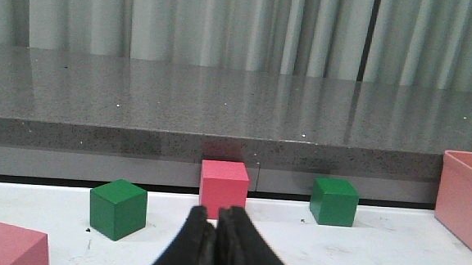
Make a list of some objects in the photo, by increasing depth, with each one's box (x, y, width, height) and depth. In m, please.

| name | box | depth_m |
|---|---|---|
| green cube | [90, 179, 58, 61] | 0.455 |
| pink box | [200, 160, 50, 59] | 0.515 |
| green cube | [310, 177, 49, 50] | 0.539 |

